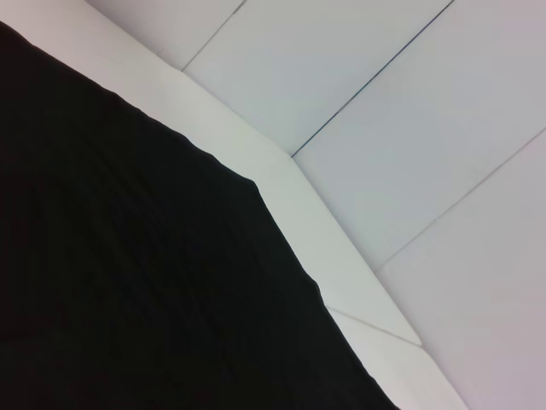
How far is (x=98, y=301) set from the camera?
33.5 centimetres

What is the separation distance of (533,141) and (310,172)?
1.603 feet

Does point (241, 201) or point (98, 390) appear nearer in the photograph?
point (98, 390)

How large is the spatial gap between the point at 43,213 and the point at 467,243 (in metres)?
0.84

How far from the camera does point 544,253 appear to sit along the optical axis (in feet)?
3.00

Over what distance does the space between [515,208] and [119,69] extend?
2.396 ft

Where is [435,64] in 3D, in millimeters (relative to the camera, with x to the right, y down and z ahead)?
(365, -313, 1137)

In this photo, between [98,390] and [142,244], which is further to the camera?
[142,244]

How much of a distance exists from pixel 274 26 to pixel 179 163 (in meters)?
0.52

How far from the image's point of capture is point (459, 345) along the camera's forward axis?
0.95m

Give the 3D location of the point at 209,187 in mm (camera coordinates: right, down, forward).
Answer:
(-72, -27, 651)

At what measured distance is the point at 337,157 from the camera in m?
1.24

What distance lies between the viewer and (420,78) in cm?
115.2

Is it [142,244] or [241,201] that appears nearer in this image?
[142,244]

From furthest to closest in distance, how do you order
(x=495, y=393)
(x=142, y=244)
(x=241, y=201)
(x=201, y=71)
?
(x=201, y=71)
(x=495, y=393)
(x=241, y=201)
(x=142, y=244)

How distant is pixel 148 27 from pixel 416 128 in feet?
1.94

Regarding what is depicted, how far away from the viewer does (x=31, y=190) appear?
365 mm

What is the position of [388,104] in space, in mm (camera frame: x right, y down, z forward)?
(276, -237, 1188)

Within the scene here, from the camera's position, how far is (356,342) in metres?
0.69

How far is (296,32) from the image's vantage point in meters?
1.06

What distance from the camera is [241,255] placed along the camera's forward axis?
0.58m

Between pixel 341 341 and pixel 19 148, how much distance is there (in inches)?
16.36

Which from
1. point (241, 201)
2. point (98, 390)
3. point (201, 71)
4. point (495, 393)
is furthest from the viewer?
point (201, 71)
